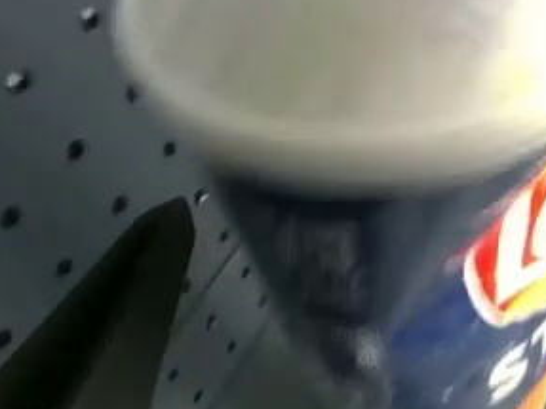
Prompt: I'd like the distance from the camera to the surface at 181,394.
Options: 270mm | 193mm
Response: 270mm

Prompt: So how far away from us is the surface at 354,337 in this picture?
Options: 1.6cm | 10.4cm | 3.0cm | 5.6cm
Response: 10.4cm

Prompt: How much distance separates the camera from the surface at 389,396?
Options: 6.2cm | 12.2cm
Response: 12.2cm

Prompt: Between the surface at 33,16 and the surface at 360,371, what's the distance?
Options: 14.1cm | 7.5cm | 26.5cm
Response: 14.1cm

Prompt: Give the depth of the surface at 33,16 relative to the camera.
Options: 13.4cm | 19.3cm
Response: 19.3cm

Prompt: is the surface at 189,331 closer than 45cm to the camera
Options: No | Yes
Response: Yes

